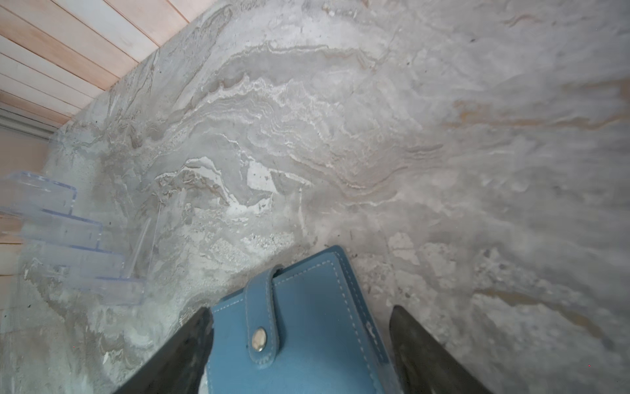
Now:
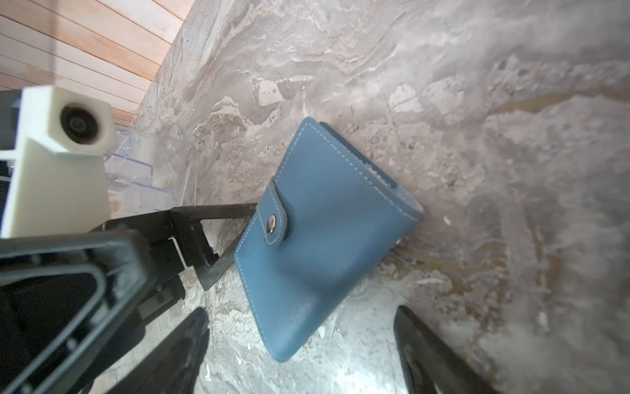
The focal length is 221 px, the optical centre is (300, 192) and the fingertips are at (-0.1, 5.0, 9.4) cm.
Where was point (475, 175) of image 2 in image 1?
[464, 344]
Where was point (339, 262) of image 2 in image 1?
out of view
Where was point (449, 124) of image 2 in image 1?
[442, 287]
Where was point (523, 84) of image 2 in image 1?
[503, 277]
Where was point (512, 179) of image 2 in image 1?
[493, 358]
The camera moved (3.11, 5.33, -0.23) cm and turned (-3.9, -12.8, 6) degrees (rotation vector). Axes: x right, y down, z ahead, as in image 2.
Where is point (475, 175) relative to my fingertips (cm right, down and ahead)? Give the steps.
In image 1: (464, 344)
Lens distortion: small
With the camera's turn undone = (464, 344) rotated by (3.9, 12.8, -6) degrees = (565, 331)
Parallax in y = 331 − 175 = 156 px
Pixels from centre = 331 − 192 = 139 px
Depth = (focal length × move down − pixels from centre × move ahead) ÷ parallax = (221 × 5.33 − 139 × (-0.23)) ÷ 156 = (1177.93 − (-31.97)) ÷ 156 = 1209.9 ÷ 156 = 7.8 cm
Right of the camera = (x − centre x) × depth ÷ focal length = (475 − 300) × 7.8 ÷ 221 = 6.2 cm
Down from the camera = (y − centre y) × depth ÷ focal length = (175 − 192) × 7.8 ÷ 221 = -0.6 cm
From the fingertips = (right, down, depth) − fingertips = (6.2, -0.6, 7.8) − (-0.1, 5.0, 9.4) = (6.3, -5.6, -1.6) cm
Would closing now pinch that exact spot? no
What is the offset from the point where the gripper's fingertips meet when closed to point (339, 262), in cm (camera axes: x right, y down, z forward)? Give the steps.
In image 1: out of view, so can't triangulate
Depth by eye ≈ 8.9 cm
Right of the camera ≈ 1.6 cm
Down from the camera ≈ 2.6 cm
From the fingertips = (right, down, depth) − fingertips = (1.6, 2.6, 8.9) − (-0.1, 5.0, 9.4) = (1.7, -2.4, -0.5) cm
Would closing now pinch that exact spot? no
